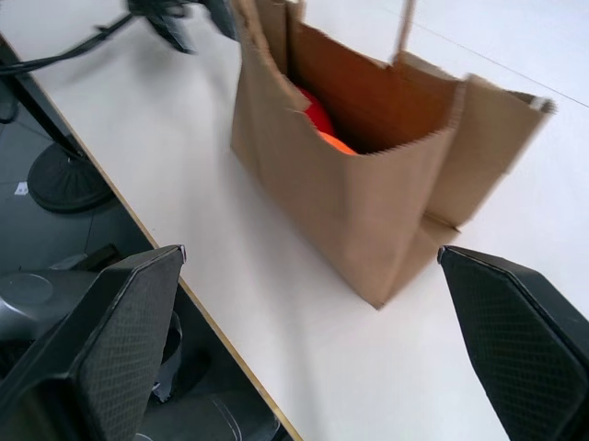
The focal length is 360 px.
The spot at pixel (372, 408) sits 22.3 centimetres from the camera.
Comparing the spot at pixel (292, 367) and the spot at pixel (230, 217), the more distant object is the spot at pixel (230, 217).
Along the optical axis, the spot at pixel (212, 215) is offset behind the spot at pixel (389, 73) by 11.0 centimetres.
The camera sees the spot at pixel (520, 294) at a depth of 6.8 centimetres.
A straight line from the spot at pixel (372, 408) to the spot at pixel (212, 215) would be 18.5 centimetres long.
The spot at pixel (292, 52) appears at a camera distance of 24.6 centimetres.
